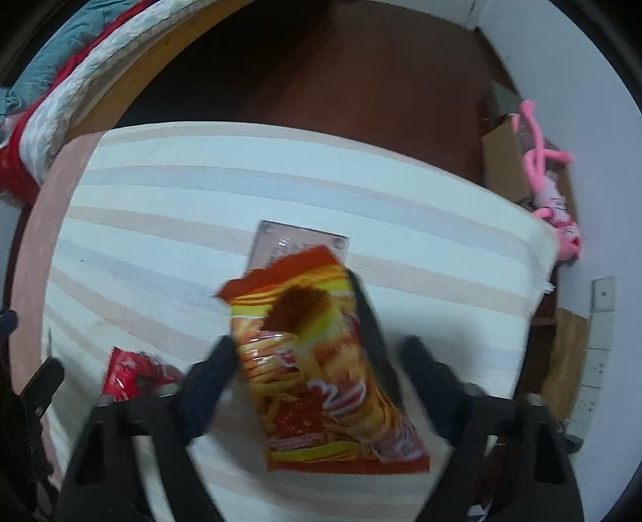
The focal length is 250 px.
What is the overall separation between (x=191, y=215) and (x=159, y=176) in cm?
5.0

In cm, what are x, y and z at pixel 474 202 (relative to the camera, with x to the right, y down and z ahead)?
(9.7, -4.3, 12.7)

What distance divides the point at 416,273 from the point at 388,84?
940 mm

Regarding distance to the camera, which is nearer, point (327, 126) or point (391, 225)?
point (391, 225)

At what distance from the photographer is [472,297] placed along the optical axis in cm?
11.7

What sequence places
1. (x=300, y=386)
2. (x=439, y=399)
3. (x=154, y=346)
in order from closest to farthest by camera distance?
1. (x=439, y=399)
2. (x=300, y=386)
3. (x=154, y=346)

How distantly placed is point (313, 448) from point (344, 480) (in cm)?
4.6

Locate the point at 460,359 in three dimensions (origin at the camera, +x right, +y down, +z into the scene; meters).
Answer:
(0.076, 0.047, 0.111)

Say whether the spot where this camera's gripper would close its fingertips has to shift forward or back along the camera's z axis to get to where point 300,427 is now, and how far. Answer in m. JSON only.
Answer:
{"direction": "back", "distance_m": 0.041}

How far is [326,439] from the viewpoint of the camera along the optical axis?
0.086m

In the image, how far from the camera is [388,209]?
5.01 inches

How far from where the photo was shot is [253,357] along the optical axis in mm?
95

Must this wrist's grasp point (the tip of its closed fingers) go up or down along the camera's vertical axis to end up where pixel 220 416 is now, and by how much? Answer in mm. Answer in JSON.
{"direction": "down", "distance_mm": 41}

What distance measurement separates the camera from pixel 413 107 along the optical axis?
68.1 cm

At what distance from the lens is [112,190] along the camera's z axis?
140 millimetres

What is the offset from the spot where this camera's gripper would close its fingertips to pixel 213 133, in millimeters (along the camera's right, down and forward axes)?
(-75, -133, 13)

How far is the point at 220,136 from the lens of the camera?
14.1cm

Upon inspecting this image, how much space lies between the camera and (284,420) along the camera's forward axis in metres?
0.090

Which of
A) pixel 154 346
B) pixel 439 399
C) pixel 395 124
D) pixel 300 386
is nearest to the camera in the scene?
pixel 439 399

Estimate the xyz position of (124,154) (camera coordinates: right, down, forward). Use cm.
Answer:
(-16.9, -10.2, 14.6)

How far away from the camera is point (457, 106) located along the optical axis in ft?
2.261

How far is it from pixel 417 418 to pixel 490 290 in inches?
3.22

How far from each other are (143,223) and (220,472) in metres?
0.165

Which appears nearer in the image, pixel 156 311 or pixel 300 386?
pixel 300 386

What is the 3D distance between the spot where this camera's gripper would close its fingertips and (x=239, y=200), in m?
0.089

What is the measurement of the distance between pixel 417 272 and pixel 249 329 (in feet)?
0.282
